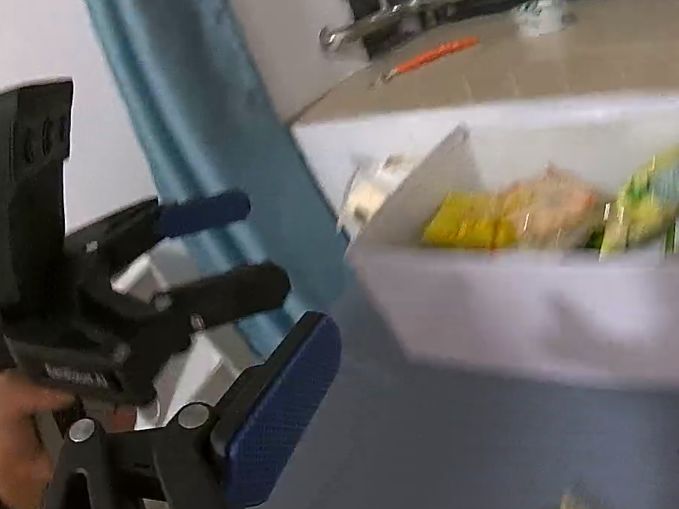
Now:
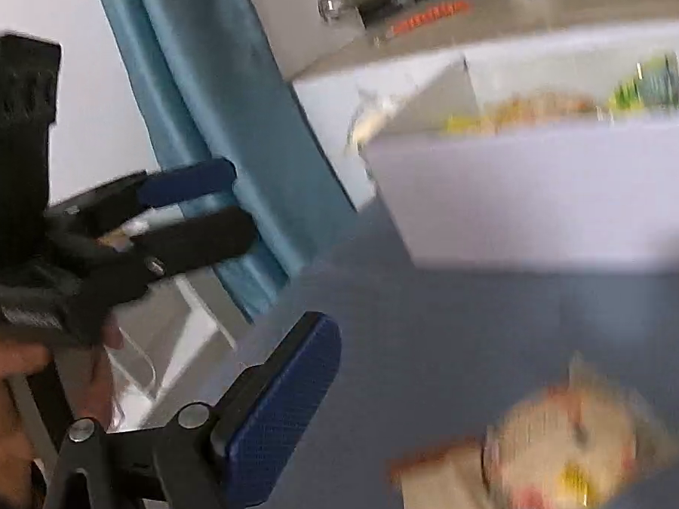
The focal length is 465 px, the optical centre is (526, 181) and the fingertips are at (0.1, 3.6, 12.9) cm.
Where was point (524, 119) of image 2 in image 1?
[527, 215]
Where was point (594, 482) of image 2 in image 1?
out of view
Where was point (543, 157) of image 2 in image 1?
[543, 285]
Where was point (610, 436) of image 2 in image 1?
out of view
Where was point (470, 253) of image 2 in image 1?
[466, 355]
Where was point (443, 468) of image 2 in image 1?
out of view
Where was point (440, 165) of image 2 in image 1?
[432, 277]
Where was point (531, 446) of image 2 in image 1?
out of view
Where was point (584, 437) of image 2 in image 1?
out of view
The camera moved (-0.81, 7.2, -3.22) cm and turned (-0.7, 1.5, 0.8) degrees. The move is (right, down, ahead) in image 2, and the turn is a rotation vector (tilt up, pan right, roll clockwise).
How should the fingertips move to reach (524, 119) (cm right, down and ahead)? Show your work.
In image 1: (527, 215)
Lens distortion: small
Without the rotation = (527, 215) rotated by (0.7, -1.5, -0.8) degrees = (515, 209)
Disparity in y = 209 - 119 = 90 px
Pixels from centre = 209 - 181 = 28 px
Depth = (focal length * move down - pixels from centre * move ahead) / disparity = (465 * 7.2 - 28 * (-3.22)) / 90 = (3348 - (-90.16)) / 90 = 3438.16 / 90 = 38.2 cm
Right of the camera = (x - centre x) * depth / focal length = (524 - 526) * 38.2 / 465 = -0.2 cm
Down from the camera = (y - centre y) * depth / focal length = (119 - 181) * 38.2 / 465 = -5.1 cm
Offset = (right, down, depth) - fingertips = (-0.2, -5.1, 38.2) - (0.1, 3.6, 12.9) = (-0.3, -8.7, 25.3) cm
Would closing now pinch that exact spot? no
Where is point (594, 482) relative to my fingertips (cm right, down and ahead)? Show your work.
In image 1: out of view, so can't triangulate
Depth ≈ 18.5 cm
Right of the camera ≈ 3.2 cm
Down from the camera ≈ 14.3 cm
Offset = (right, down, depth) - fingertips = (3.2, 14.3, 18.5) - (0.1, 3.6, 12.9) = (3.1, 10.7, 5.6) cm
Would closing now pinch that exact spot? no
